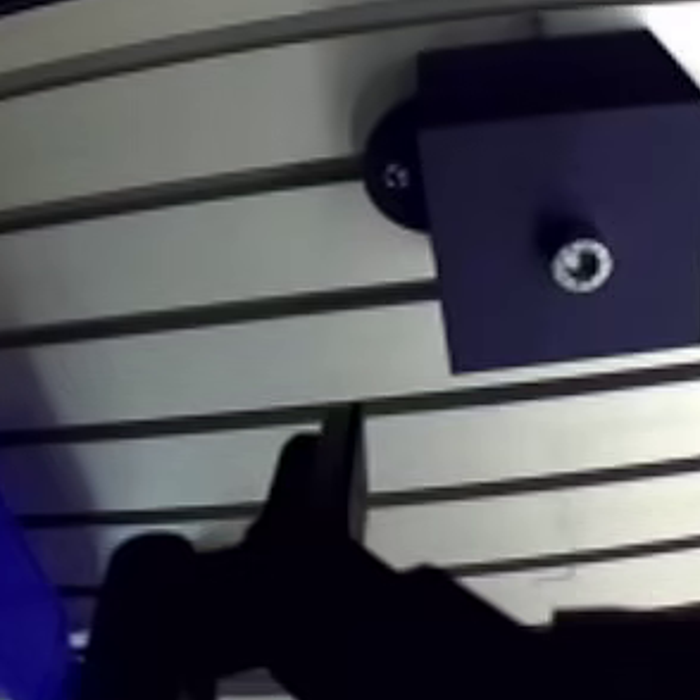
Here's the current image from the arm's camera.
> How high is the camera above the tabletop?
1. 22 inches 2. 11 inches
2. 11 inches
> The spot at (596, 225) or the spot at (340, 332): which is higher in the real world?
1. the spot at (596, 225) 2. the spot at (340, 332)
1. the spot at (596, 225)
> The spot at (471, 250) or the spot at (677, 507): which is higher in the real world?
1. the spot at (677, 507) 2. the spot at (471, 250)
2. the spot at (471, 250)
